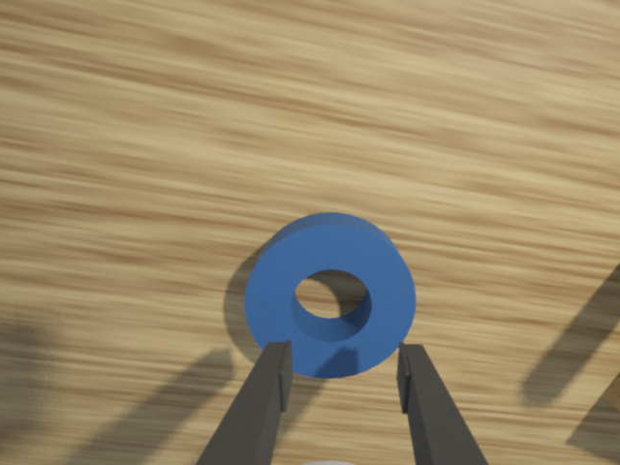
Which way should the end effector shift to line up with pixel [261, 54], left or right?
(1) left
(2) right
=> (1) left
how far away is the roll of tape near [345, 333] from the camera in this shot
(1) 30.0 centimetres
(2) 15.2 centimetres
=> (2) 15.2 centimetres
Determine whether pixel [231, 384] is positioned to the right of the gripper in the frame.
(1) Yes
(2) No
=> (2) No
